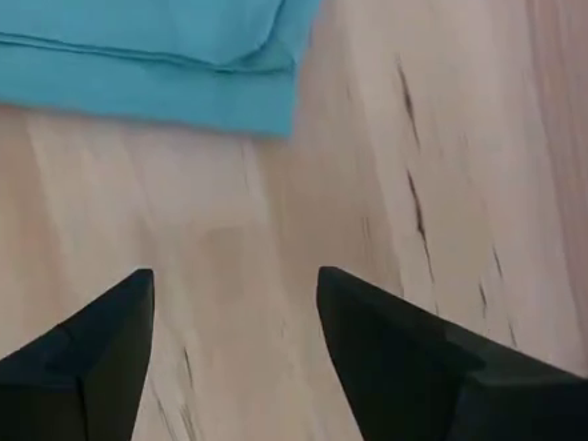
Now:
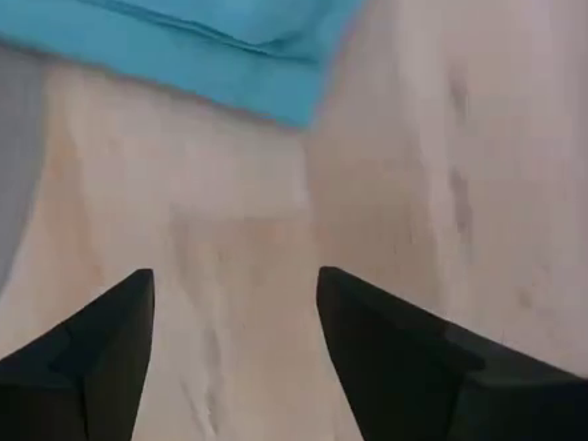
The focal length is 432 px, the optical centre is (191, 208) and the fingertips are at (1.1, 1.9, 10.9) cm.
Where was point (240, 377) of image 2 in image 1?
[212, 385]
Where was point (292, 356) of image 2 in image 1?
[262, 361]
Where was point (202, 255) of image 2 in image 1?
[168, 262]
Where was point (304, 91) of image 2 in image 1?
[278, 102]
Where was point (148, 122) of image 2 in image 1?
[114, 147]
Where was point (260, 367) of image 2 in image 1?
[231, 373]
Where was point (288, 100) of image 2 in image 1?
[259, 113]
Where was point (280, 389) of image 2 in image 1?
[252, 396]
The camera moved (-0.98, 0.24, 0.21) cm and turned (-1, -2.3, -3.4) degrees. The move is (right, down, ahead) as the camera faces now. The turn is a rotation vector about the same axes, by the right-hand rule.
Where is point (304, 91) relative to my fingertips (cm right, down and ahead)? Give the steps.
Same point in image 1: (278, 102)
Lens distortion: small
With the camera's turn undone = (278, 102) rotated by (1, 2.3, 3.4) degrees = (303, 99)
Parallax in y = 99 − 91 = 8 px, too small to triangulate
Depth by eye ≈ 16.2 cm
Right of the camera = (x − centre x) × depth ÷ focal length = (304 − 191) × 16.2 ÷ 432 = 4.2 cm
Down from the camera = (y − centre y) × depth ÷ focal length = (91 − 208) × 16.2 ÷ 432 = -4.4 cm
From the fingertips = (right, down, depth) − fingertips = (4.2, -4.4, 16.2) − (1.1, 1.9, 10.9) = (3.1, -6.3, 5.3) cm
Is that point where the fingertips would close? no
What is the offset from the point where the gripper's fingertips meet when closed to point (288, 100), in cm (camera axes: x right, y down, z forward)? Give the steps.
Same point in image 1: (259, 113)
Lens distortion: small
With the camera's turn undone = (259, 113) rotated by (1, 2.3, 3.4) degrees = (283, 109)
Parallax in y = 109 − 100 = 9 px, too small to triangulate
Depth by eye ≈ 16.3 cm
Right of the camera = (x − centre x) × depth ÷ focal length = (288 − 191) × 16.3 ÷ 432 = 3.7 cm
Down from the camera = (y − centre y) × depth ÷ focal length = (100 − 208) × 16.3 ÷ 432 = -4.1 cm
From the fingertips = (right, down, depth) − fingertips = (3.7, -4.1, 16.3) − (1.1, 1.9, 10.9) = (2.6, -6.0, 5.4) cm
Is that point where the fingertips would close? no
